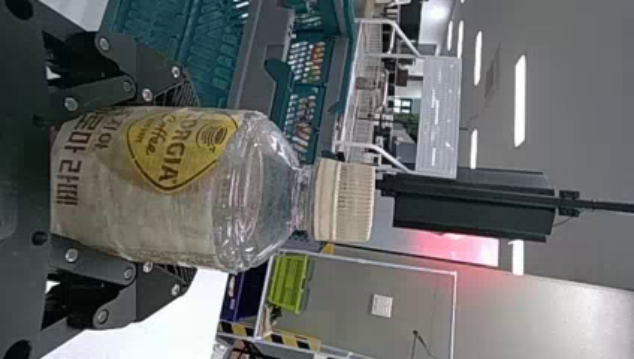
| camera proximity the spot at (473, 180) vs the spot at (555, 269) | the spot at (473, 180) |
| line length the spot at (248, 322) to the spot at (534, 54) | 4.64m |
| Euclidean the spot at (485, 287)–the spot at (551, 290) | 0.38m |
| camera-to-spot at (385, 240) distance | 2.29m |
